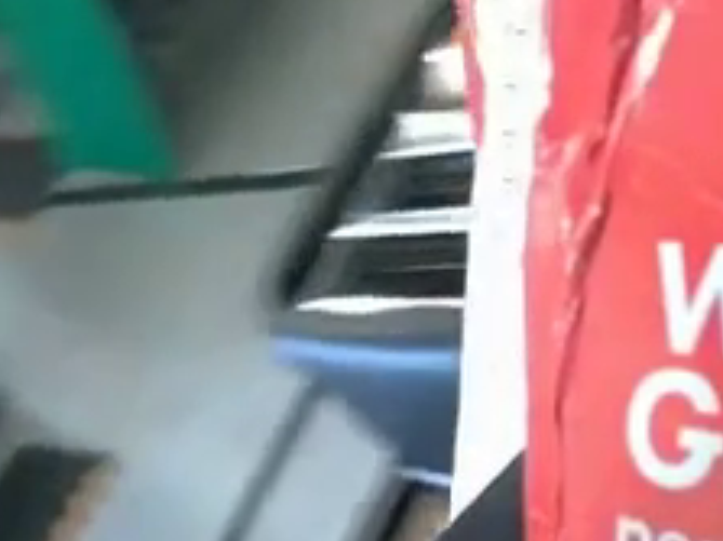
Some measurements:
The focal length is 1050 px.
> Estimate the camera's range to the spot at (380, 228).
About 0.5 meters
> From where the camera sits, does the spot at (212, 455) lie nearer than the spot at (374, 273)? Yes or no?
No
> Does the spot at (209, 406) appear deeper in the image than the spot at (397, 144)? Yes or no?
Yes
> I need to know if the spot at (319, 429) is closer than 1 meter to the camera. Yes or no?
No
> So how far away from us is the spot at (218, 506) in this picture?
About 2.2 meters
